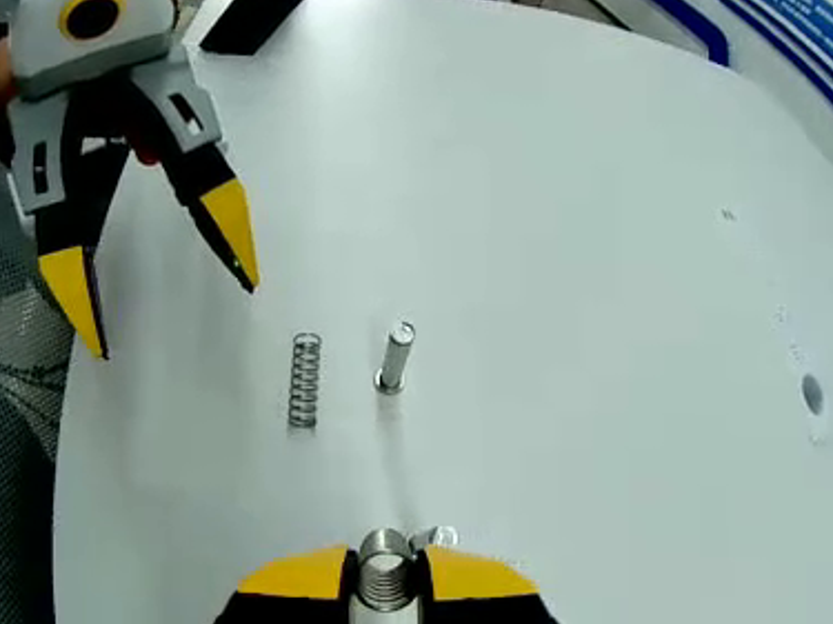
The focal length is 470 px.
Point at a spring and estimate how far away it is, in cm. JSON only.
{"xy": [303, 396], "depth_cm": 24.9}
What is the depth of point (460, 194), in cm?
35.2
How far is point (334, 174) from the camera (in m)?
0.35
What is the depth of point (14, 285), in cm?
23.6
